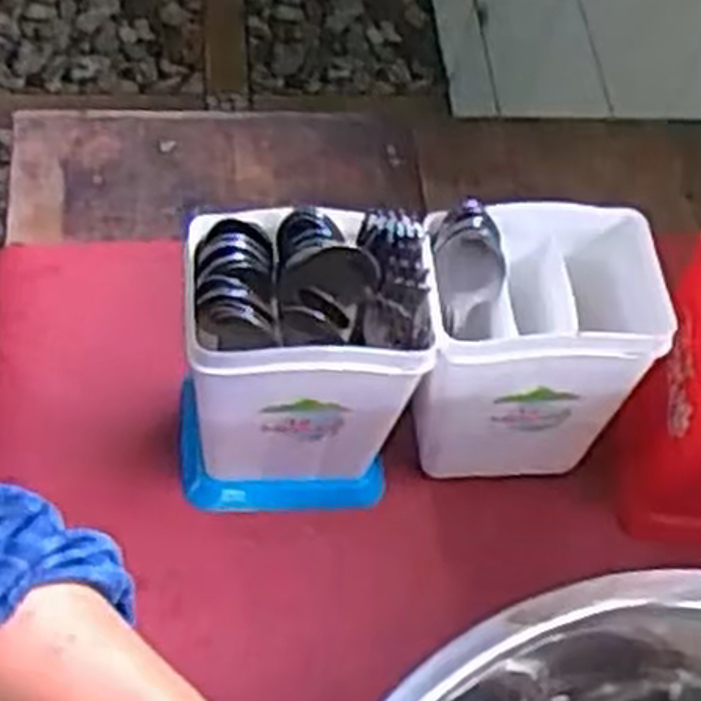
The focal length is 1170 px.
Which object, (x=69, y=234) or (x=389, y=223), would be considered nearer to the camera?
(x=389, y=223)

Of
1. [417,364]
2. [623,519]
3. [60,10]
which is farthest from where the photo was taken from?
[60,10]

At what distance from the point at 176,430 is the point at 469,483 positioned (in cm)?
18.1

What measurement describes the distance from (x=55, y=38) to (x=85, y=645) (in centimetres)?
155.2

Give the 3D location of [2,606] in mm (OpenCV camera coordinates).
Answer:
(-107, 79, 357)

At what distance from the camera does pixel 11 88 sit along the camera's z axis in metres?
1.70

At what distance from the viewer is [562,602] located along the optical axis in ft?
1.75

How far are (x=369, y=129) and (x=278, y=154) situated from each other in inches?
2.99

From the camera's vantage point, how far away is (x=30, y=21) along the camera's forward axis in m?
1.76

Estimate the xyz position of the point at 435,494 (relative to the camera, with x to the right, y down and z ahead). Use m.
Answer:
(0.051, 0.087, 0.714)

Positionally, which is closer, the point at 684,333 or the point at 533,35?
the point at 684,333

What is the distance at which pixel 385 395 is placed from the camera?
598 millimetres

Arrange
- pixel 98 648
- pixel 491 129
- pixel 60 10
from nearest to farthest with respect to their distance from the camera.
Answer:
pixel 98 648, pixel 491 129, pixel 60 10

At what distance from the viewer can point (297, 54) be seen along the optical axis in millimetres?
1815

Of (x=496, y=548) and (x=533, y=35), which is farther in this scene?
(x=533, y=35)

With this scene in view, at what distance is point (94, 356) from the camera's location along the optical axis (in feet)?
2.38

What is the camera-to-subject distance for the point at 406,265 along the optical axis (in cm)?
57.7

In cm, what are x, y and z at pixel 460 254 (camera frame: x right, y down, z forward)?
(5.7, -5.0, 60.8)

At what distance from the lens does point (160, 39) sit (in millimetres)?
1772

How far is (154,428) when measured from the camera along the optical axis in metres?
0.71

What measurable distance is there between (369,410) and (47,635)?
0.28 m

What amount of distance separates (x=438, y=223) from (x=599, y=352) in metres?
0.11

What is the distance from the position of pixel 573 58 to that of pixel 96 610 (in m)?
1.59
